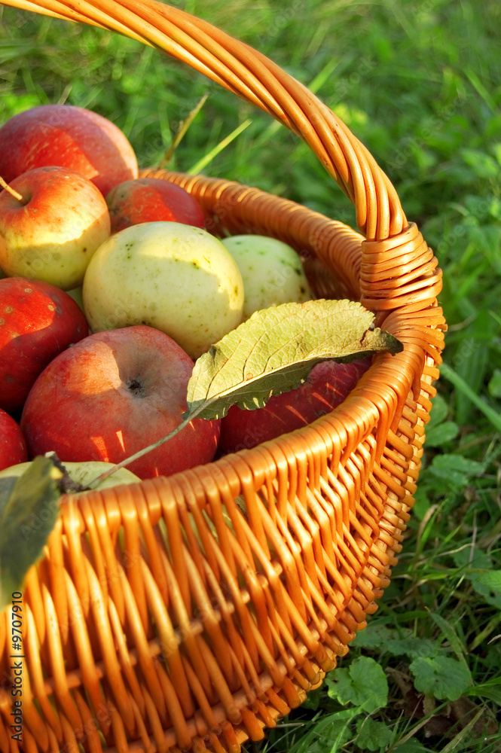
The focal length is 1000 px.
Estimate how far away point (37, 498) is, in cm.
30.2
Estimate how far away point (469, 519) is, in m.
0.507
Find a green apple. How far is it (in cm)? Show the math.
Pixel: (166, 285)
Opposite edges: (87, 271), (242, 298)
Size in pixels = sqrt((242 - 87)**2 + (298 - 271)**2) = 157 px
True size ~ 6.7 cm
Depth = focal length * true size / size in pixels = 1000 * 6.7 / 157 = 42.7 cm
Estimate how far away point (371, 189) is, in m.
0.385
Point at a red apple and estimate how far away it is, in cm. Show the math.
Pixel: (119, 404)
Opposite edges: (29, 395), (218, 421)
Size in pixels = sqrt((218 - 29)**2 + (421 - 395)**2) = 191 px
True size ~ 7.3 cm
Depth = focal length * true size / size in pixels = 1000 * 7.3 / 191 = 38.2 cm
